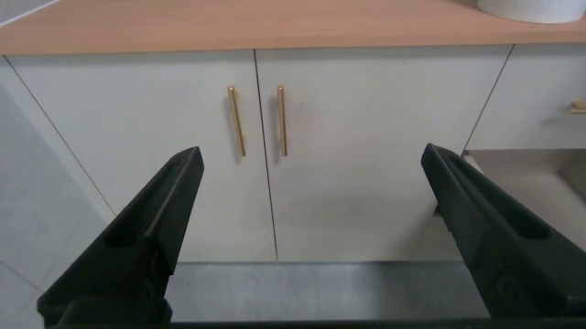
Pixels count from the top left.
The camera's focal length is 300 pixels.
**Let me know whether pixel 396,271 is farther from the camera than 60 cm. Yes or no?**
Yes.

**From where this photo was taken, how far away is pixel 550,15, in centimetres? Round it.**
47

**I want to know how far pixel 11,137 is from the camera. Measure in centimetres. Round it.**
53

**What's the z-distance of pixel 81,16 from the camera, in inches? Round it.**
22

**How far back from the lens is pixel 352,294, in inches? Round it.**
39

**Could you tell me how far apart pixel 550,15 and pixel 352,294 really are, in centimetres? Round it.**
88

